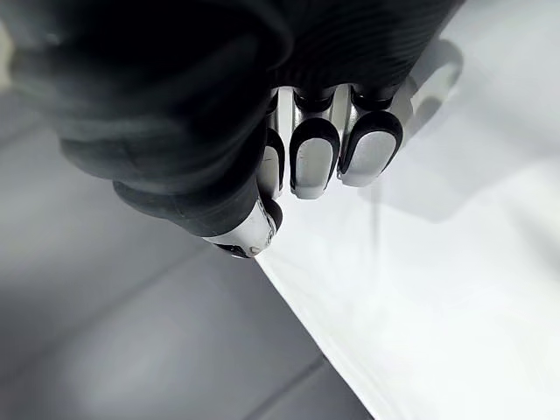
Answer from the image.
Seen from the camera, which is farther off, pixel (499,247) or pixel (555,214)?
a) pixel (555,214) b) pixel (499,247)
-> b
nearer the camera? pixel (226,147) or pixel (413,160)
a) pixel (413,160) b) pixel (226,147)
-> b
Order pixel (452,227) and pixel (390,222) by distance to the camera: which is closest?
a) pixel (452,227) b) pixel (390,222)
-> a
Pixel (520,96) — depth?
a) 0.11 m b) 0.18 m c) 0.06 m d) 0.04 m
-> a
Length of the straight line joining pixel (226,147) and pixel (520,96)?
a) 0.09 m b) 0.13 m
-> b
